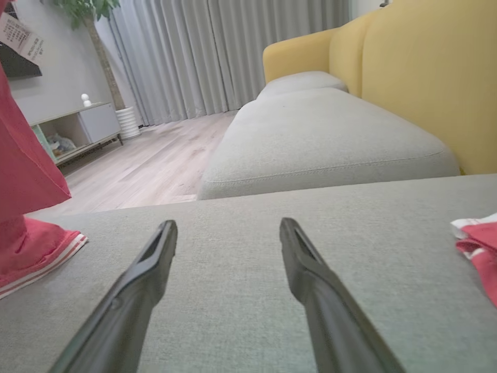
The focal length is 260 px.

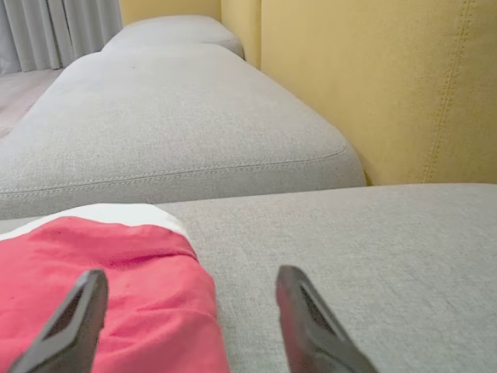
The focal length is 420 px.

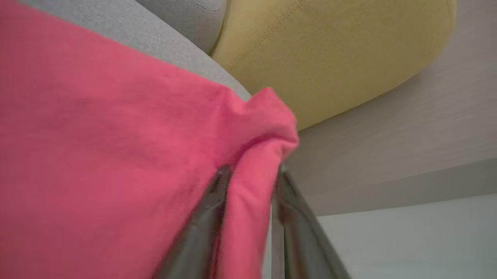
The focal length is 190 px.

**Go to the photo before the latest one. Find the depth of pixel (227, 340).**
about 20 centimetres

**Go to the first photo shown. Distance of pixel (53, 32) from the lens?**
about 247 centimetres

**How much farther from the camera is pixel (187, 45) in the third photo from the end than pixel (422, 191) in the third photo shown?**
293 centimetres

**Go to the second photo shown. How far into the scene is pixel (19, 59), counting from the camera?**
about 326 centimetres

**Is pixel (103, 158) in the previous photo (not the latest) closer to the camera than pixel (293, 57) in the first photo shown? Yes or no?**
yes

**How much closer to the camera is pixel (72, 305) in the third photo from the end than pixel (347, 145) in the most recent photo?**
24 centimetres

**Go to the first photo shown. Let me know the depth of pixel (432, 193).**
about 32 centimetres

